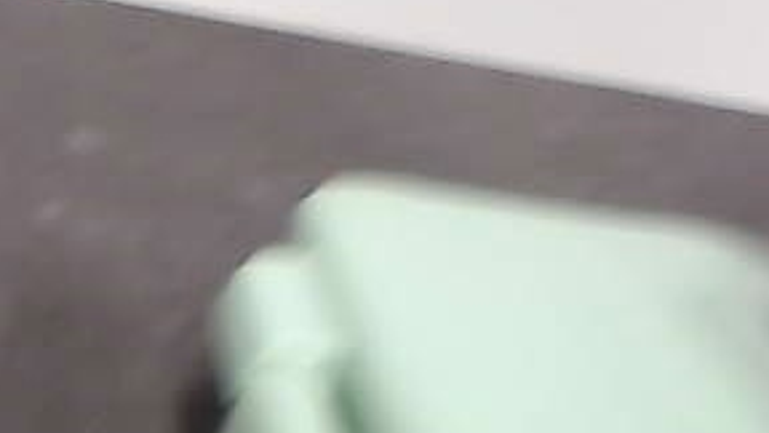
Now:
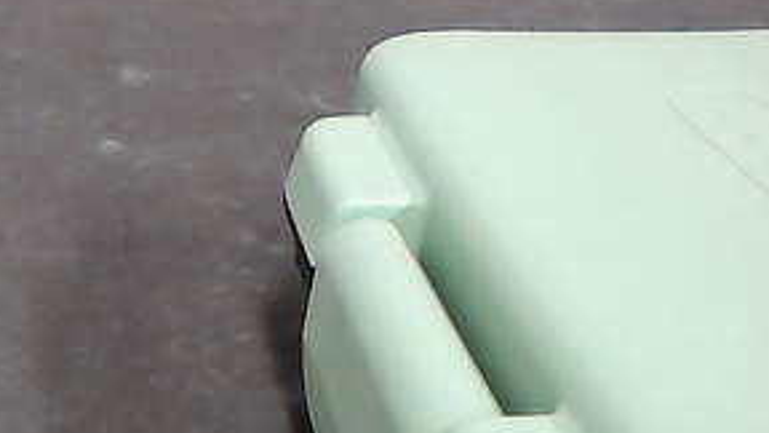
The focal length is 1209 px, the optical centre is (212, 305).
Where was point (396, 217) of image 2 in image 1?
[319, 365]
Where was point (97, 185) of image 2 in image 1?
[34, 252]
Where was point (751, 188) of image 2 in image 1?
[632, 386]
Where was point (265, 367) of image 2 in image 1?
out of view
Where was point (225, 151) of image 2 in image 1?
[159, 235]
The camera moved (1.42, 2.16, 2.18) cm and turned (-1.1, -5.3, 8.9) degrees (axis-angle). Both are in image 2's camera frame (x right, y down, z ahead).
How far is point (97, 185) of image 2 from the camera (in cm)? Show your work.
Same point in image 1: (34, 252)
Lens distortion: small
Without the rotation = (34, 252) rotated by (1.1, 5.3, -8.9) degrees = (139, 249)
Shift in y = 249 − 185 = 64 px
Pixels from centre = 249 − 305 = -56 px
Depth = (focal length × move down − pixels from centre × move ahead) ÷ shift = (1209 × 2.16 − (-56) × 2.18) ÷ 64 = (2611.44 − (-122.08)) ÷ 64 = 2733.52 ÷ 64 = 42.7 cm
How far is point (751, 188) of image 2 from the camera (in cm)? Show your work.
Same point in image 1: (632, 386)
Lens distortion: small
Without the rotation = (632, 386) rotated by (1.1, 5.3, -8.9) degrees = (767, 288)
Shift in y = 288 − 188 = 100 px
Pixels from centre = 288 − 305 = -17 px
Depth = (focal length × move down − pixels from centre × move ahead) ÷ shift = (1209 × 2.16 − (-17) × 2.18) ÷ 100 = (2611.44 − (-37.06)) ÷ 100 = 2648.5 ÷ 100 = 26.5 cm
